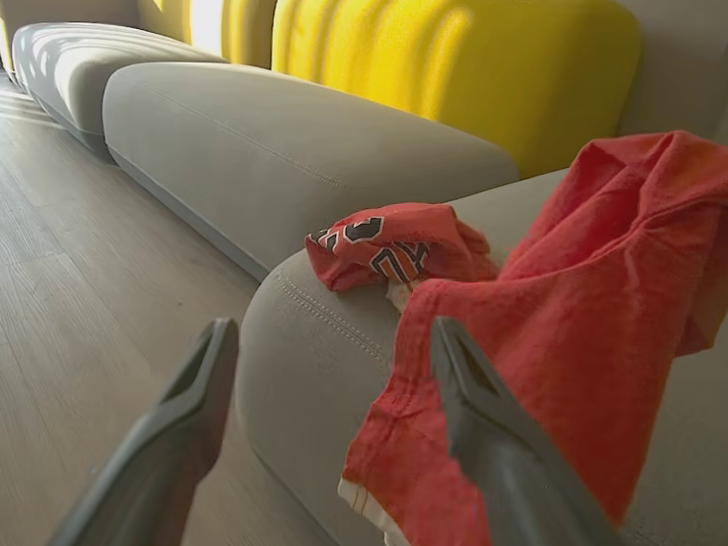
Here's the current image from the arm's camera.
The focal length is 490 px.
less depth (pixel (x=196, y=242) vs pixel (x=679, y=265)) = pixel (x=679, y=265)
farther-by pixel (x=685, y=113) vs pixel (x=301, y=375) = 678 millimeters
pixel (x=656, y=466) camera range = 344 millimeters
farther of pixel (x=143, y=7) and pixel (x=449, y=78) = pixel (x=143, y=7)
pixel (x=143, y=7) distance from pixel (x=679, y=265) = 2870 millimeters
